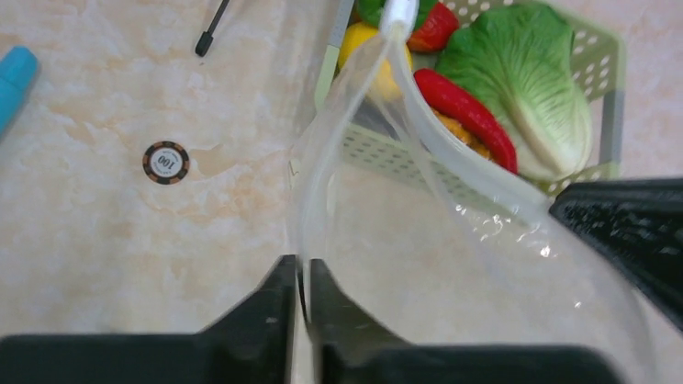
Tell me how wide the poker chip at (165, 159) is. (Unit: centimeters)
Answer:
4.0 centimeters.
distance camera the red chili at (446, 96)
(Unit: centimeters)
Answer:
37.4 centimeters.
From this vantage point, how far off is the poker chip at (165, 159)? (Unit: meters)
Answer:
0.352 meters.
